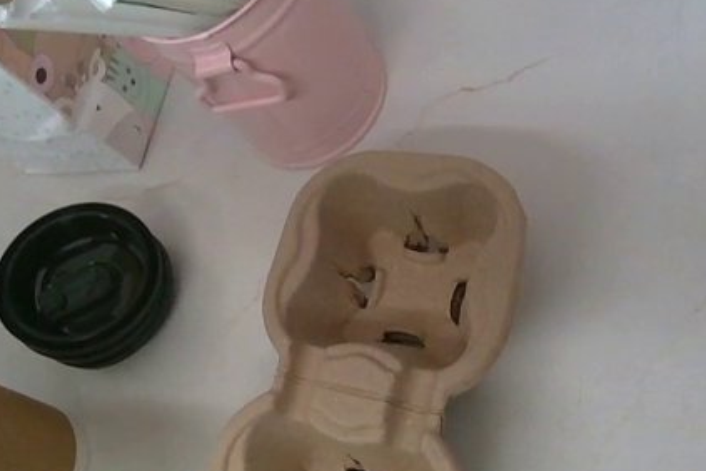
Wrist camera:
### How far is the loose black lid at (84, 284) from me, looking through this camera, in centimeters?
Approx. 37.8 cm.

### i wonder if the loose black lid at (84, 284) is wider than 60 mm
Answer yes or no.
Yes.

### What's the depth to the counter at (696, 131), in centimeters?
Approx. 30.0 cm.

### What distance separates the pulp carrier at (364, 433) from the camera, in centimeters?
Approx. 25.2 cm.

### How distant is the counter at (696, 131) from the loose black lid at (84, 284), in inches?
Approx. 13.1 in.

